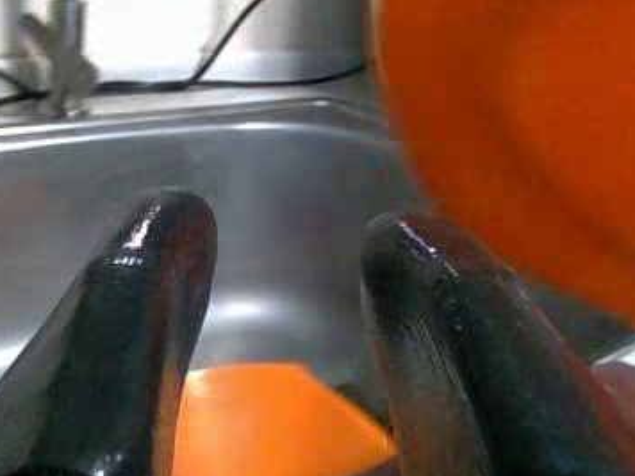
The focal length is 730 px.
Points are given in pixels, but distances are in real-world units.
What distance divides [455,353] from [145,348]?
0.097ft

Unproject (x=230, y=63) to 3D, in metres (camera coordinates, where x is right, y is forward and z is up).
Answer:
(-0.087, 0.712, 0.174)

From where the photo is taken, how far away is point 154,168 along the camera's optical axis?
1.904 feet

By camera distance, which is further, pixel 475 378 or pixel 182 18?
pixel 182 18

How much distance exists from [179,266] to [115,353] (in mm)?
19

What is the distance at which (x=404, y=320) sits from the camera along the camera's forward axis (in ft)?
0.286

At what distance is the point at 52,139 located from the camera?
514 millimetres

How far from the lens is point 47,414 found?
60mm

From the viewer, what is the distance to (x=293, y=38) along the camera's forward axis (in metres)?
0.764

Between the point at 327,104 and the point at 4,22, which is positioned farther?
the point at 327,104

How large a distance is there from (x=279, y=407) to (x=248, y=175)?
0.748 feet

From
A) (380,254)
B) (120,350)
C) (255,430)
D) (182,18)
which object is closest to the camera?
(120,350)

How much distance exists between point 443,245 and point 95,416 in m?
0.045

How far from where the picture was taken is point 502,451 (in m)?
0.065

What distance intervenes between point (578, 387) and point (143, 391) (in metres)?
0.038

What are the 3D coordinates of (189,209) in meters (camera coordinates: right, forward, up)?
(-0.017, 0.096, 0.004)

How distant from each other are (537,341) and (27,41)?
1.950 feet

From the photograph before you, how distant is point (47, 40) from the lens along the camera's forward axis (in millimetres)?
493

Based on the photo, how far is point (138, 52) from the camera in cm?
65.0

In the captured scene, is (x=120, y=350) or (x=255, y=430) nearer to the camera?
(x=120, y=350)

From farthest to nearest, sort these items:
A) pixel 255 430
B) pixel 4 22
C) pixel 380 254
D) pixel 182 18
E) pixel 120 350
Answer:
1. pixel 182 18
2. pixel 4 22
3. pixel 255 430
4. pixel 380 254
5. pixel 120 350

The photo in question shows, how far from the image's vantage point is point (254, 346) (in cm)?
63.8

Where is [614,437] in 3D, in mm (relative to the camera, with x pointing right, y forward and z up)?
(24, 66, -16)
